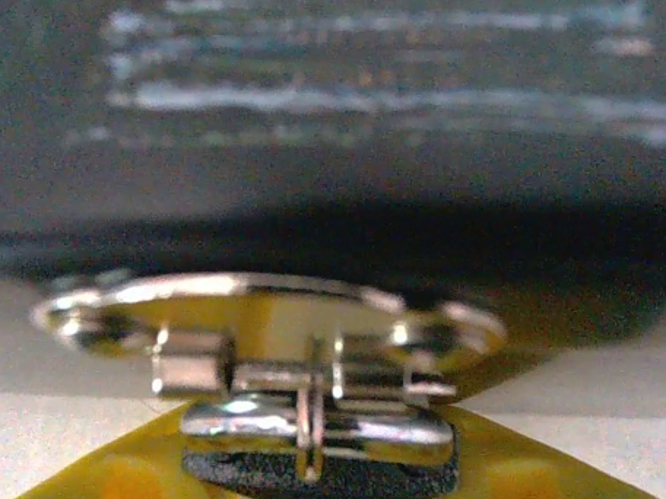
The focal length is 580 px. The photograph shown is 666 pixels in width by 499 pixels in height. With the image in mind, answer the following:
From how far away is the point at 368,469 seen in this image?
0.071 metres

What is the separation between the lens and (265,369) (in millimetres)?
64

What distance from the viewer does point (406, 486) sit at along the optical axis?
6.9cm

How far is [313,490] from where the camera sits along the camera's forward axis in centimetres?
6.7

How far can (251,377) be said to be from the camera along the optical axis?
6.4cm

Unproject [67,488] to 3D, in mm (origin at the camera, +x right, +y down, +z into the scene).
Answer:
(-31, 28, 68)

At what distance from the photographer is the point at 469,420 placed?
0.081m

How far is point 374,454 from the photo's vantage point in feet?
0.226

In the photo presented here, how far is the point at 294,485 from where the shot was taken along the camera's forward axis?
0.068 metres

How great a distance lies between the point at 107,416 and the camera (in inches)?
4.32

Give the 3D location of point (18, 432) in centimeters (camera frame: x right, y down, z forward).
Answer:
(-6.1, 3.5, 11.0)
